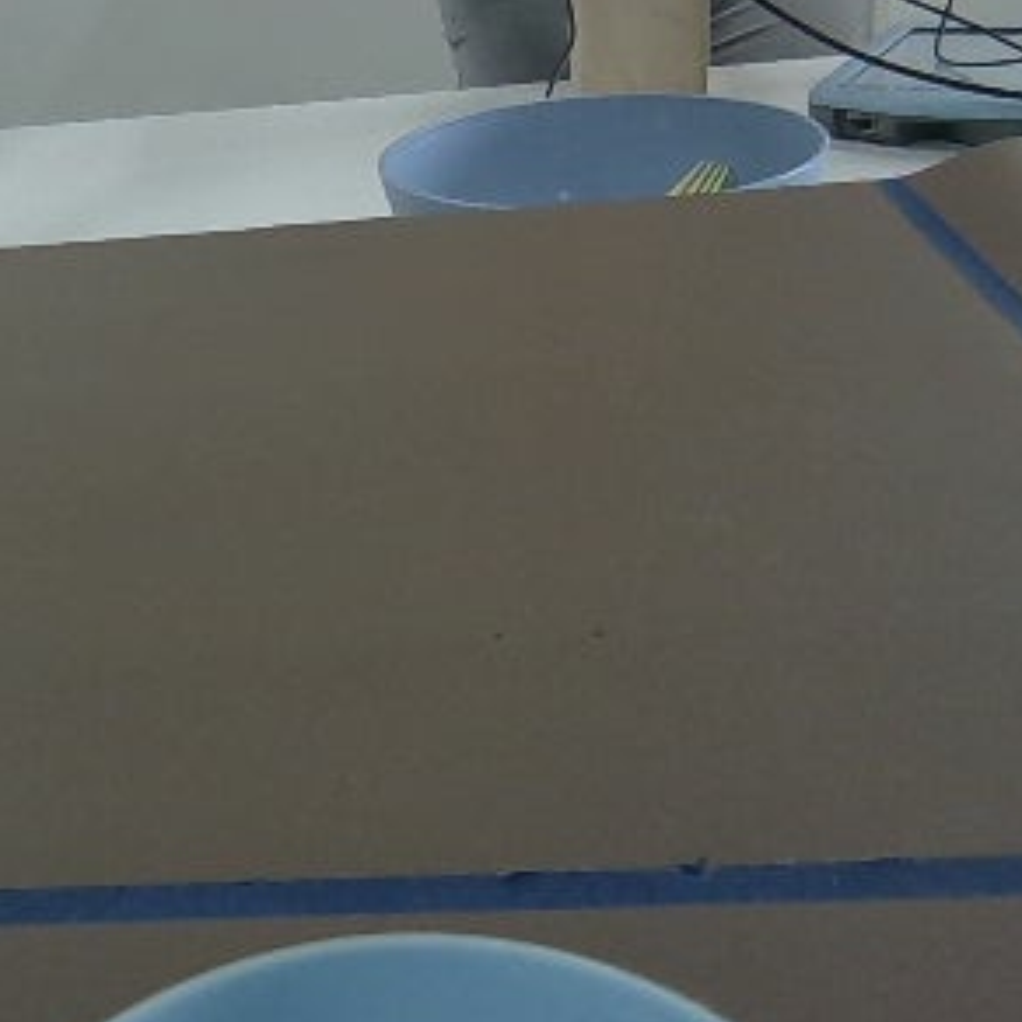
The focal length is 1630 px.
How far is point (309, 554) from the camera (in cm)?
39.7
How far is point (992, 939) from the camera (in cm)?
25.7
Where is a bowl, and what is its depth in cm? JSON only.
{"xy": [596, 148], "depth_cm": 80.8}
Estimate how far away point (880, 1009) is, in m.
0.246
